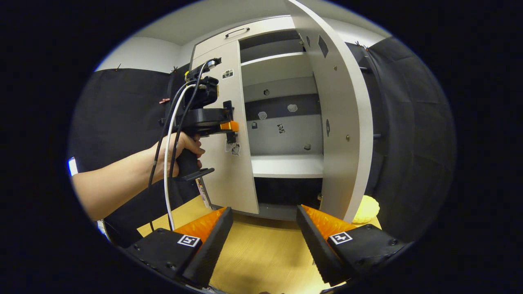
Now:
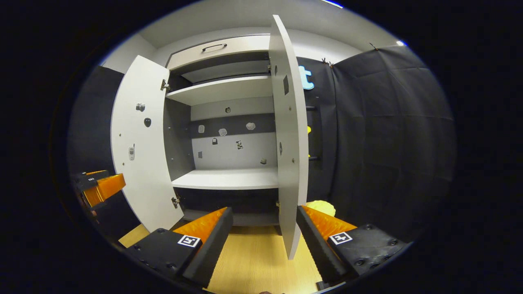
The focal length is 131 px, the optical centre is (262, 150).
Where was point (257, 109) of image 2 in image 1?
[297, 90]
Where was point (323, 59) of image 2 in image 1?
[357, 42]
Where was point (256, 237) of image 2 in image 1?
[289, 232]
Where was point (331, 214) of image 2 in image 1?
[375, 212]
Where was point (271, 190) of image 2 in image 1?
[315, 180]
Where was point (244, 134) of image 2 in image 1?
[286, 116]
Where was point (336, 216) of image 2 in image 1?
[375, 214]
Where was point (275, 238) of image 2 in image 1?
hidden
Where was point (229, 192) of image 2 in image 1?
[268, 181]
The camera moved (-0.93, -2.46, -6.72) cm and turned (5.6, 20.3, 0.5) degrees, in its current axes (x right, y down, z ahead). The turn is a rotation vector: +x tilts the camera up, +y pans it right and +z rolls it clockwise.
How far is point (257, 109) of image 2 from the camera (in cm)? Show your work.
Match in image 1: (297, 90)
Lens distortion: too large to triangulate
Depth ≈ 70.3 cm
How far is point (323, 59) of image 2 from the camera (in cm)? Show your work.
Match in image 1: (357, 42)
Lens distortion: too large to triangulate
Depth ≈ 92.1 cm
